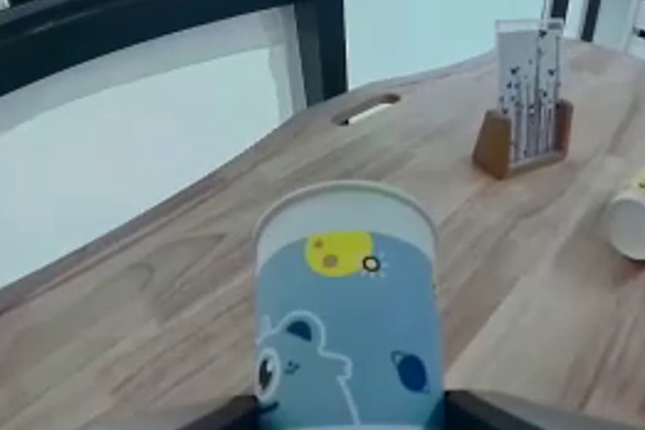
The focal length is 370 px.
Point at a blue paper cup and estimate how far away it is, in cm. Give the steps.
Pixel: (344, 258)
Edge pixels: (258, 326), (438, 326)
Size in the image = 438 − 258 = 180 px
Actual size ≈ 5.0 cm
Depth = focal length × actual size / size in the image = 370 × 5.0 / 180 = 10.3 cm
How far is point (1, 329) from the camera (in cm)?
22.8
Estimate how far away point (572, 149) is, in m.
0.384
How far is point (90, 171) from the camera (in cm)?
57.2
